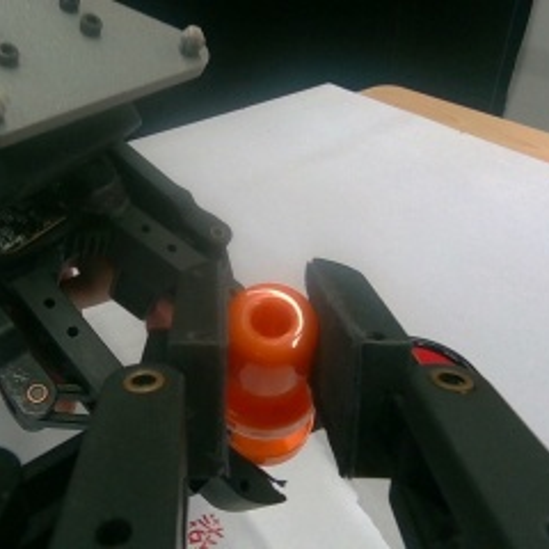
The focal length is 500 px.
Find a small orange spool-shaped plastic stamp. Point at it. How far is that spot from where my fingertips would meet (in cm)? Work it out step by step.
Where the fingertips would meet: at (262, 302), depth ≈ 11.2 cm
Small orange spool-shaped plastic stamp: at (273, 323), depth ≈ 9.5 cm
Ahead = object depth − fingertip depth = 9.5 − 11.2 = -1.7 cm
Right of the fingertips ≈ 0.1 cm
Down from the fingertips ≈ 0.3 cm
Distance = √(ahead² + right² + down²) = √((-1.7)² + 0.1² + 0.3²) = 1.7 cm
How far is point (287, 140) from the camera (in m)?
0.485
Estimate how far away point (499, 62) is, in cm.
147.8
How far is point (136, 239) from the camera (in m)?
0.150
